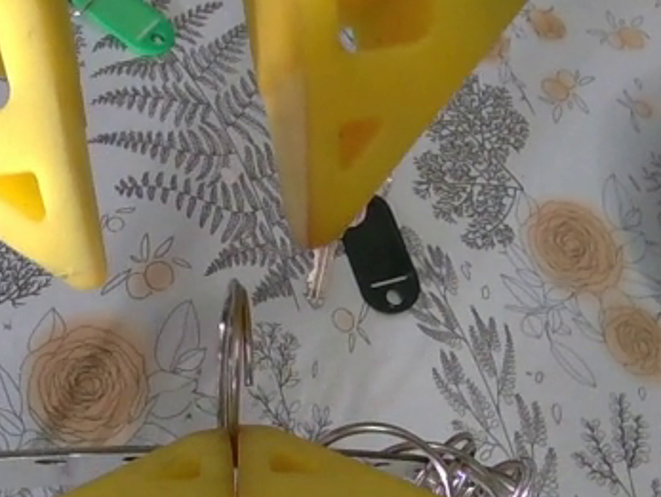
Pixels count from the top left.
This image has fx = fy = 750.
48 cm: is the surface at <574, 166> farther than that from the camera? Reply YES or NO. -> NO.
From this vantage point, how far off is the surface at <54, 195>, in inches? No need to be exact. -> 3 in.
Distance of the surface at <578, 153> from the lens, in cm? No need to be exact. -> 33 cm.
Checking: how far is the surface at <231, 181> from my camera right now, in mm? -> 278 mm.
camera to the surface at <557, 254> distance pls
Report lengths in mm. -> 308 mm.
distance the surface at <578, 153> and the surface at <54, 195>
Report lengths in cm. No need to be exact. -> 30 cm.
